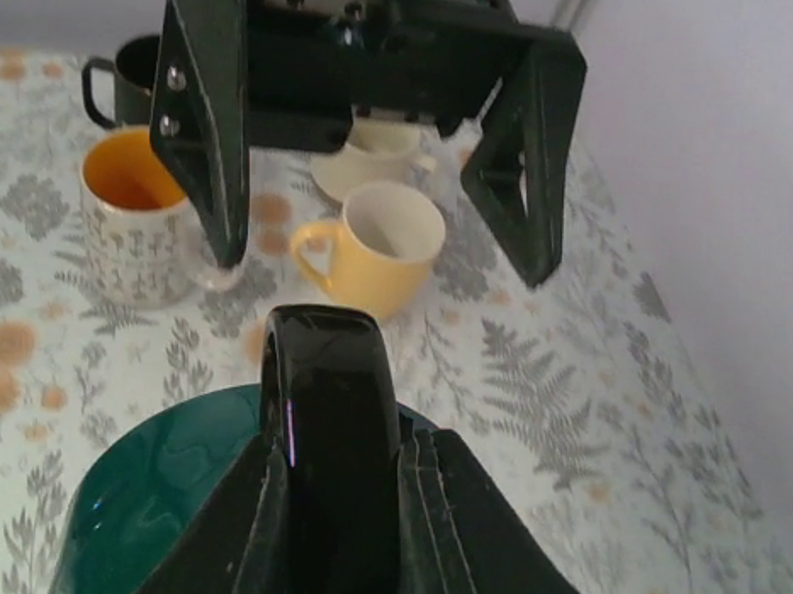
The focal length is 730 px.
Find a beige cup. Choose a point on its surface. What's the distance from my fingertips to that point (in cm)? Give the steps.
Where the fingertips would meet: at (357, 474), depth ≈ 9.5 cm
Beige cup: at (386, 233), depth ≈ 60.4 cm
Forward = object depth − fingertip depth = 60.4 − 9.5 = 50.9 cm
Right of the fingertips ≈ 3.4 cm
Down from the fingertips ≈ -1.9 cm
Distance = √(forward² + right² + down²) = √(50.9² + 3.4² + (-1.9)²) = 51.0 cm
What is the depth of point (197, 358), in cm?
56.2
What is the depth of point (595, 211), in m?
0.773
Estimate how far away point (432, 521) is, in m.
0.067
